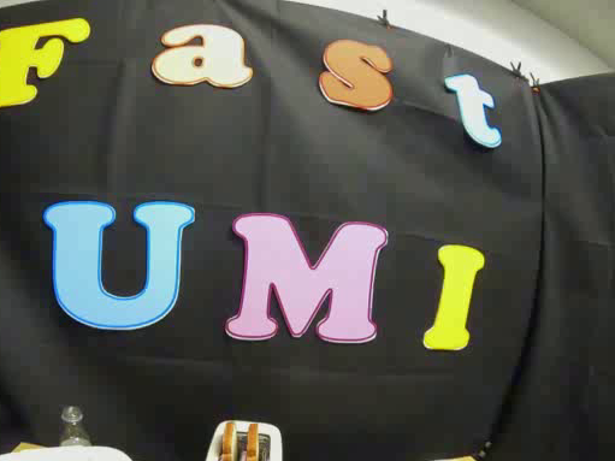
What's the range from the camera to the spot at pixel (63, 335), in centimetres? 64.9 centimetres.
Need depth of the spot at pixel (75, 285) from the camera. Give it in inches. 26.6 inches.
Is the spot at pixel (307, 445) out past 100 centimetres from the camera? Nope.
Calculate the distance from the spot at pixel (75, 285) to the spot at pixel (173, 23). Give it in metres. 0.783 metres.
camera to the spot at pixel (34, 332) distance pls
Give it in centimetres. 62.7 centimetres.
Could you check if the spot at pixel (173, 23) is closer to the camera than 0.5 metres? Nope.
